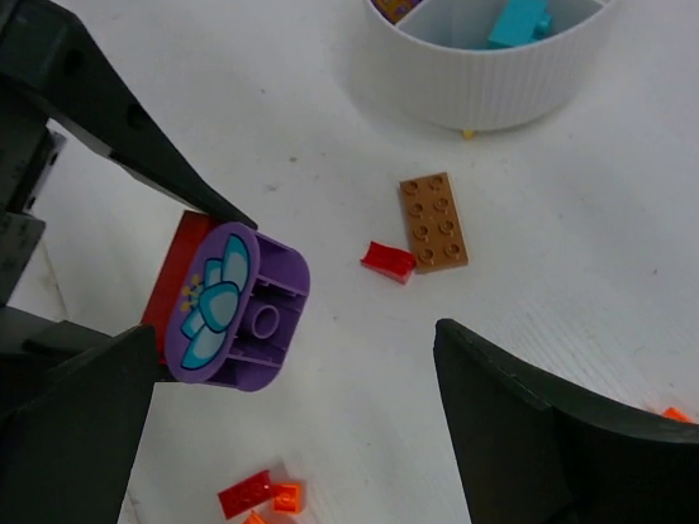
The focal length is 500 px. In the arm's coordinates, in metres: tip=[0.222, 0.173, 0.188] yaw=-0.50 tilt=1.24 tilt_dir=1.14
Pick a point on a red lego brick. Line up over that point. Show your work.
Red lego brick: at (250, 492)
Where the gripper would land: (365, 397)
Error right in the picture: about -0.067 m
Error up in the picture: about -0.054 m
Picture right, in the arm's axes = (cos(yaw), sin(yaw)) = (cos(-0.50), sin(-0.50)) = (0.878, -0.479)
Picture up, in the arm's axes = (-sin(yaw), cos(yaw)) = (0.479, 0.878)
Move = error right * picture right + error up * picture up = -0.067 * (0.878, -0.479) + (-0.054) * (0.479, 0.878) = (-0.085, -0.015) m
Target = tip + move = (0.222, 0.173) + (-0.085, -0.015) = (0.137, 0.158) m
Length of the move = sqrt((-0.085)^2 + (-0.015)^2) = 0.086 m
Lined up before moving (within 0.02 m)? 0.086 >= 0.02, so no
